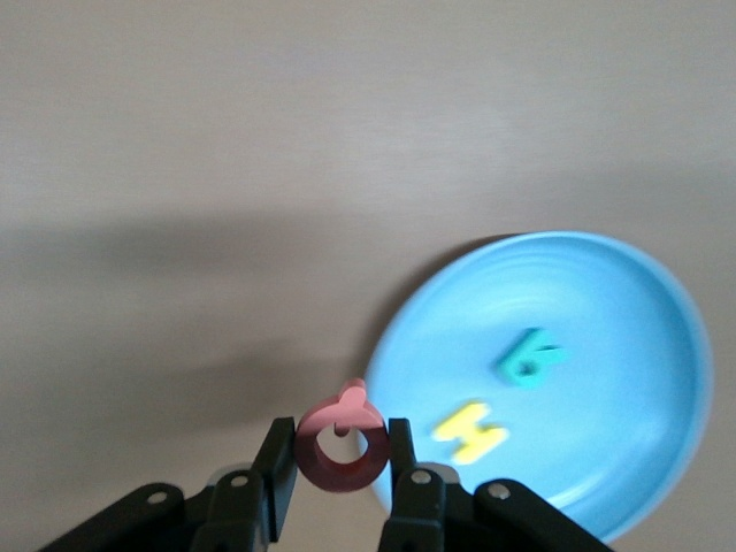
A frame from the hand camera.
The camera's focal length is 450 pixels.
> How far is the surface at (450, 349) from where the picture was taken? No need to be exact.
Around 0.25 m.
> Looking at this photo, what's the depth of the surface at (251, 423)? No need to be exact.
Around 0.25 m.
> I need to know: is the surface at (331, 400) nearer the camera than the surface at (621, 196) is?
Yes.
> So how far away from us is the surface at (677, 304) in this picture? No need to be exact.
Around 0.24 m.
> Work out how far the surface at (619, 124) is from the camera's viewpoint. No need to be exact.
Around 0.24 m.
